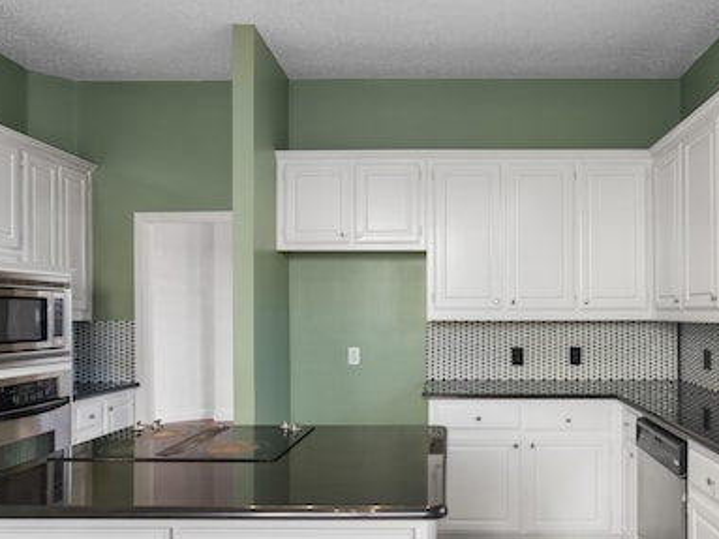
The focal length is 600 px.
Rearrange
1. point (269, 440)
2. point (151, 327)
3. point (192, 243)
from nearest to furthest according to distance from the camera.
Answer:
1. point (269, 440)
2. point (151, 327)
3. point (192, 243)

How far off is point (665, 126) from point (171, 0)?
10.3 feet

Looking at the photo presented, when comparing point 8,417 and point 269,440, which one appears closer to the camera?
point 269,440

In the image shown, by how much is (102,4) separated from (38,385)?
201 cm

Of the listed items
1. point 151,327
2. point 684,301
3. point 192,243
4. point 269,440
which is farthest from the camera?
point 192,243

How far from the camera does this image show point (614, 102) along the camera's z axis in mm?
3910

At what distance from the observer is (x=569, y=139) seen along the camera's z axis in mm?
3938

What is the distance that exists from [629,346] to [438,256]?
144 centimetres

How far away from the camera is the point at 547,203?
3.63 m

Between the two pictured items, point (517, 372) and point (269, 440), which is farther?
point (517, 372)

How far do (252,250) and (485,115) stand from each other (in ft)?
6.03

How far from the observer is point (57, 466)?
2.12 m

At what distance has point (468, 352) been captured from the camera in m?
3.98

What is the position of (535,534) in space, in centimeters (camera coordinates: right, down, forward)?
(104, 155, 339)

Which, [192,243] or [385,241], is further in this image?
[192,243]

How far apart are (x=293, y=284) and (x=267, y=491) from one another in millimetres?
2510

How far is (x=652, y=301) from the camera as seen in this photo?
11.5 ft

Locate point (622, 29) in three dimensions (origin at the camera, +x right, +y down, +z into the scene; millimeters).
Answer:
(1474, -1348, 3170)

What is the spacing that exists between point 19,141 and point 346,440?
2.71m

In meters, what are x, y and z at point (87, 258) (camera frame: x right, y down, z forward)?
(-1.84, -0.08, 4.39)

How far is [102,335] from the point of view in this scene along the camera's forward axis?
14.6 feet

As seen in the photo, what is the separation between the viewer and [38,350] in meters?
3.40

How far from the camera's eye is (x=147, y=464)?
208 cm
